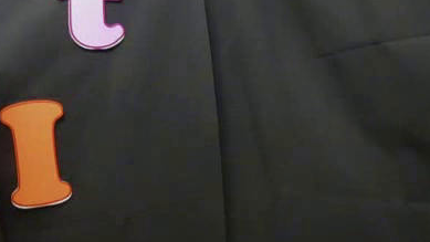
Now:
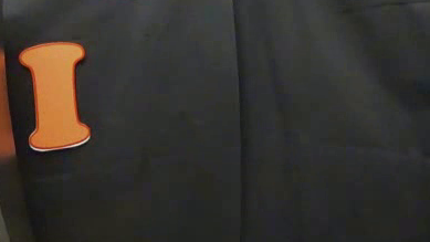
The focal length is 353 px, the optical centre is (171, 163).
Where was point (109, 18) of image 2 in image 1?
[88, 73]
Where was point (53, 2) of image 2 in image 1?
[31, 58]
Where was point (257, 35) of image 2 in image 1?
[235, 84]
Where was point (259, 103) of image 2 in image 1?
[240, 152]
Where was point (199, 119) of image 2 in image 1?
[181, 172]
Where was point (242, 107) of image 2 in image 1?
[224, 157]
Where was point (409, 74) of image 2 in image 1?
[387, 117]
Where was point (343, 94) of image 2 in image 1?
[321, 141]
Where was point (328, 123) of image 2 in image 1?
[308, 171]
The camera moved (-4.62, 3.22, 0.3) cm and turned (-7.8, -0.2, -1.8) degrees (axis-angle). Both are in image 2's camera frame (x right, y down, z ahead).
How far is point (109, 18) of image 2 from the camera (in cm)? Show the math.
In image 1: (88, 73)
Lens distortion: too large to triangulate
Estimated depth ≈ 80.6 cm
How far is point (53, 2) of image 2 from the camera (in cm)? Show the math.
In image 1: (31, 58)
Lens distortion: too large to triangulate
Estimated depth ≈ 73.8 cm
